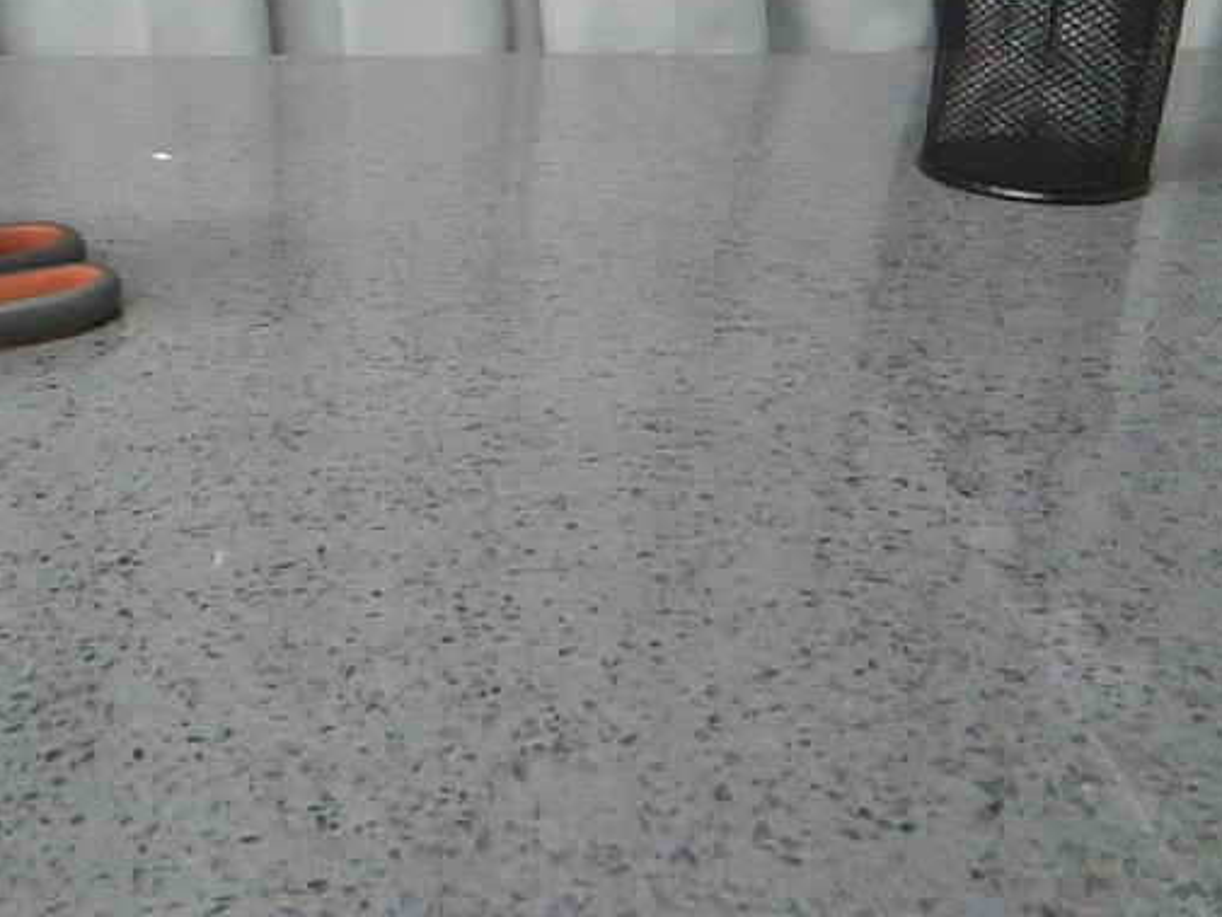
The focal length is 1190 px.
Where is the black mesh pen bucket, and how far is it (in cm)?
(1061, 93), 41.0 cm
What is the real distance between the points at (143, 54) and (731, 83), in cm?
34.5
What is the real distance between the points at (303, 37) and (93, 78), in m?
0.128
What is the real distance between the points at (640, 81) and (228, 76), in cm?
23.4
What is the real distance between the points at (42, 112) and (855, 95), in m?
0.494
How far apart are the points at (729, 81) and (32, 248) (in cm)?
42.1
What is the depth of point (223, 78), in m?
0.678
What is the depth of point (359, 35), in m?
0.675
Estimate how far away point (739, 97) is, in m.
0.676
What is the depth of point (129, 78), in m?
0.717
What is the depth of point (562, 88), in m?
0.687
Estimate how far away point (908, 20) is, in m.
0.706
